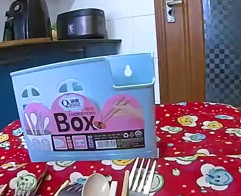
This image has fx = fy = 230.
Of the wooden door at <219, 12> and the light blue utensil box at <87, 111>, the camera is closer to the light blue utensil box.
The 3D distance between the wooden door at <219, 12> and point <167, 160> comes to 50.7 in.
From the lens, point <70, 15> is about 51.8 in away.
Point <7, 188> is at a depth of 9.4 in.
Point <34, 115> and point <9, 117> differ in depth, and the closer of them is point <34, 115>.
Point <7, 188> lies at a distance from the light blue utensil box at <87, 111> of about 5.4 in.
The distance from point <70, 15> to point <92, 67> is 47.1 in.
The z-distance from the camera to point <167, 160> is 9.7 in.
